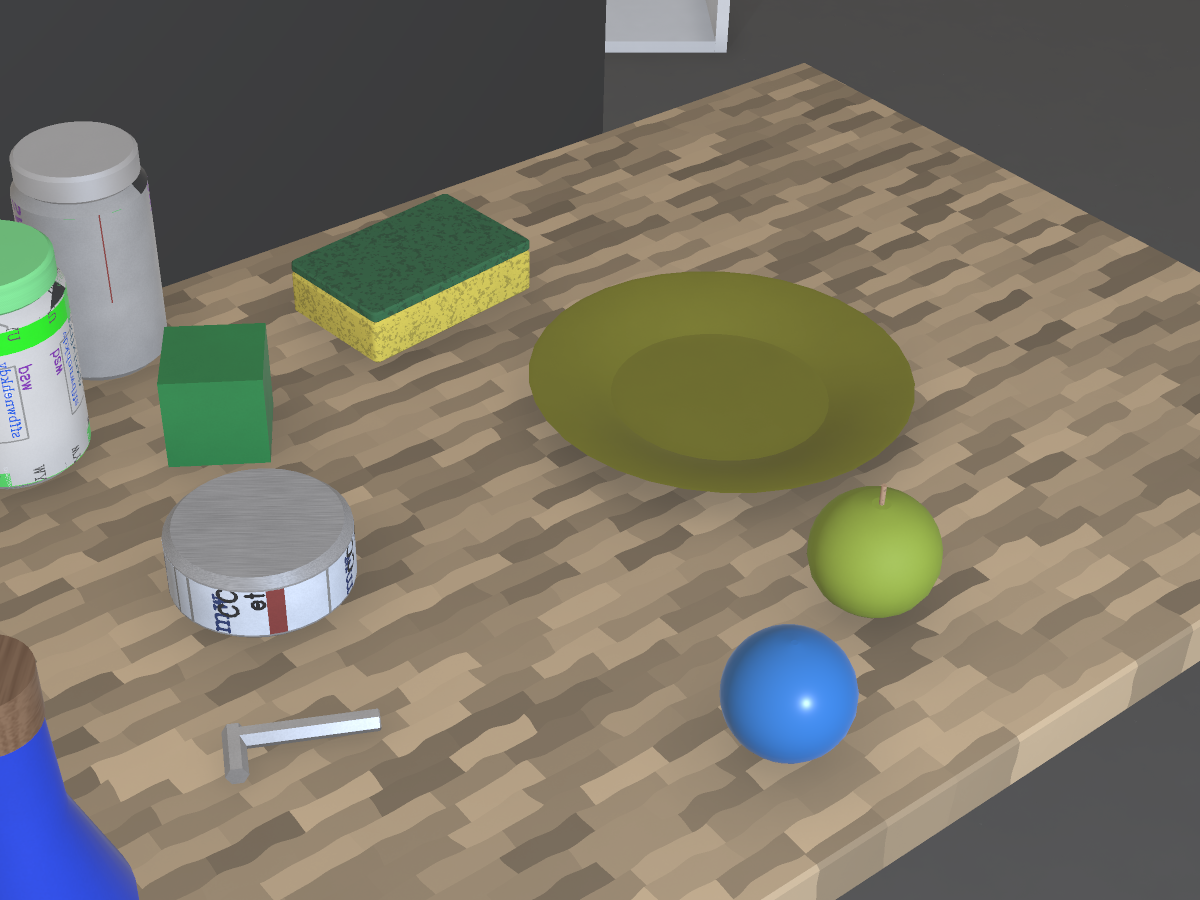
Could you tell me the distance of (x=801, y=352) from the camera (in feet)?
3.384

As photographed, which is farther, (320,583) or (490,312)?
(490,312)

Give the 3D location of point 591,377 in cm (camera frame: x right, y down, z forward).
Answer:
(-0.4, -3.8, 100.3)

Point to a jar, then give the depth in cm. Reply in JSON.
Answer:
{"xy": [96, 239], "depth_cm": 94.9}

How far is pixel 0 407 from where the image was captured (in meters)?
0.895

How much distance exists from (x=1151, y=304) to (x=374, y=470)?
0.453 metres

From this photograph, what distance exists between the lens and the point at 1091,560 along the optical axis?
90.8cm

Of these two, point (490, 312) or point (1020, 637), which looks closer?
point (1020, 637)

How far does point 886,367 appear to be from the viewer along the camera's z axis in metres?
1.005

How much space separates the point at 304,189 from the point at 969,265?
0.523 metres

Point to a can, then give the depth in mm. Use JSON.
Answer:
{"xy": [260, 552], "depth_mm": 844}

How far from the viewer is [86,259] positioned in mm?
954

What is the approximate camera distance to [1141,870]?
157.2cm

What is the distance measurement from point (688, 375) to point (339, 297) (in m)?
0.189

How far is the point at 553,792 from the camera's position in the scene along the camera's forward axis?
0.783m

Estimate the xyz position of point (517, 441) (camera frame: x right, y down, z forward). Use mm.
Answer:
(-42, -4, 971)

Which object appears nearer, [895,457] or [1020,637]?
[1020,637]

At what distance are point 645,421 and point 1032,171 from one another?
1.656m

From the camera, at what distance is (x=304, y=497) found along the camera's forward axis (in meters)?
0.875
